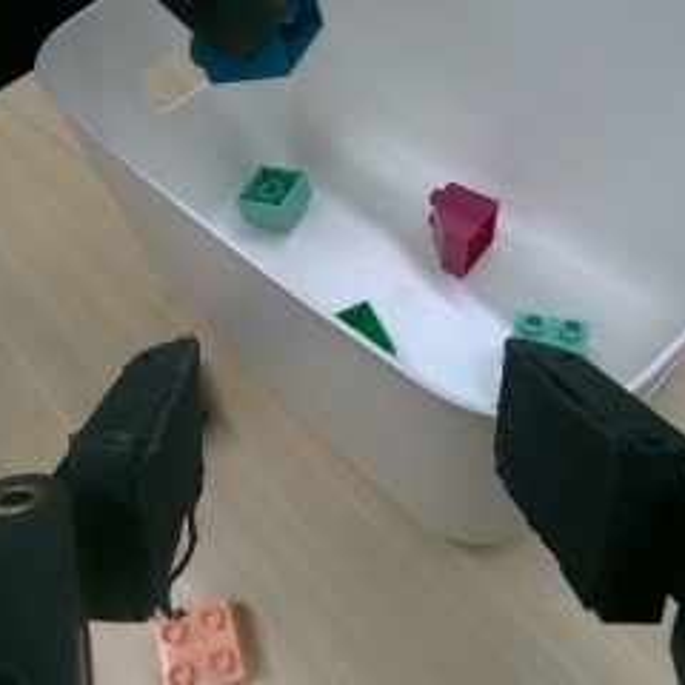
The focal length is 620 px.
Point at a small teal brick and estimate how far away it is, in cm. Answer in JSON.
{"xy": [272, 198], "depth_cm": 36.1}
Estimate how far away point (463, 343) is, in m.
0.312
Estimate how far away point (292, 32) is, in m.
0.185
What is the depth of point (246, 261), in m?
0.171
